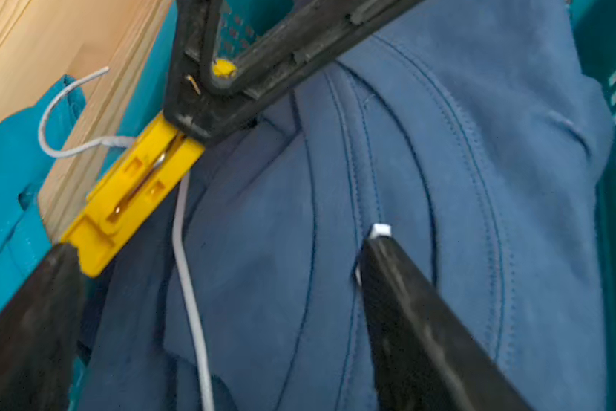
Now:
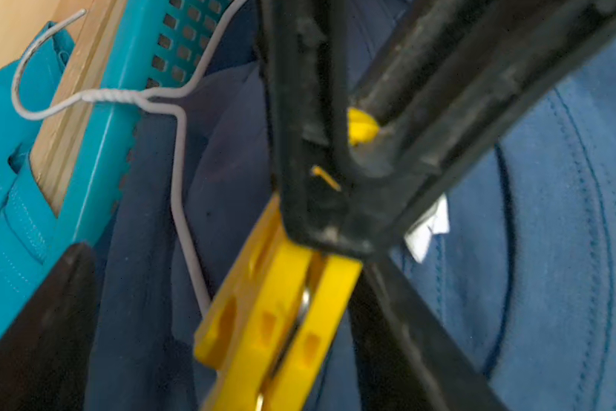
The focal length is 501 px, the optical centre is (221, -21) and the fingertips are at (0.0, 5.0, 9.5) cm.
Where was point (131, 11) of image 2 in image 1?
[148, 75]
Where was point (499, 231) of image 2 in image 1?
[427, 271]
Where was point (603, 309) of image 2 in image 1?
[494, 334]
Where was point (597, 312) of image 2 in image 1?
[490, 336]
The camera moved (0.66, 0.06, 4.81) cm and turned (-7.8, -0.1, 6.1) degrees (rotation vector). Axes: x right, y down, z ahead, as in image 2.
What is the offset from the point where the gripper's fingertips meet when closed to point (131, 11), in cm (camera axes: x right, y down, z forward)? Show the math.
Match in image 1: (148, 75)
Lens distortion: small
Without the rotation = (148, 75) rotated by (7.8, 0.1, -6.1) degrees = (157, 13)
Parallax in x = 157 − 131 = 26 px
Pixels from centre = 157 − 221 = -64 px
Depth = (focal length × move right − pixels from centre × move ahead) / parallax = (501 × 0.66 − (-64) × 4.81) / 26 = (330.66 − (-307.84)) / 26 = 638.5 / 26 = 24.6 cm
Right of the camera = (x − centre x) × depth / focal length = (131 − 221) × 24.6 / 501 = -4.4 cm
Down from the camera = (y − centre y) × depth / focal length = (11 − (-21)) × 24.6 / 501 = 1.6 cm
Offset = (right, down, depth) − fingertips = (-4.4, 1.6, 24.6) − (0.0, 5.0, 9.5) = (-4.4, -3.4, 15.1) cm
Between the fingers? no
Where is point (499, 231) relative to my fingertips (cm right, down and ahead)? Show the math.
Match in image 1: (427, 271)
Lens distortion: small, but non-square pixels can throw off triangulation
Estimated depth ≈ 11.6 cm
Right of the camera ≈ 6.5 cm
Down from the camera ≈ 5.5 cm
Offset = (right, down, depth) − fingertips = (6.5, 5.5, 11.6) − (0.0, 5.0, 9.5) = (6.5, 0.5, 2.1) cm
Between the fingers? no
